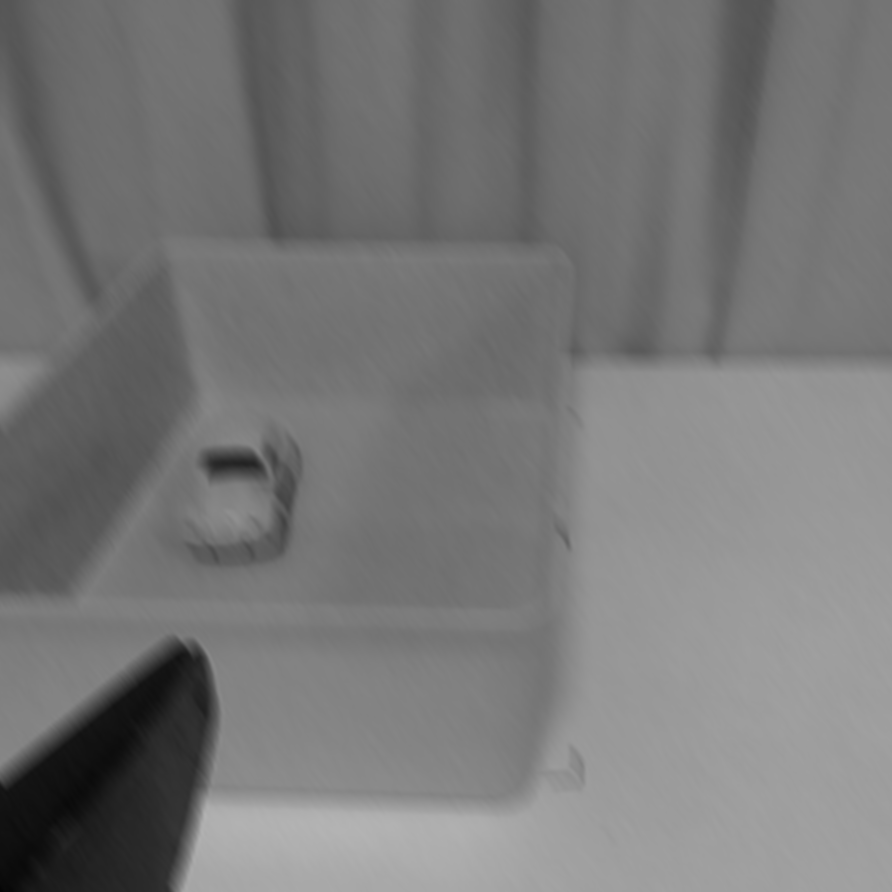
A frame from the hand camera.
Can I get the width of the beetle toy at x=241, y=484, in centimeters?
Just about 4.3 cm.
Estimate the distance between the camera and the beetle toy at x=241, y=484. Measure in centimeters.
It's about 52.2 cm away.
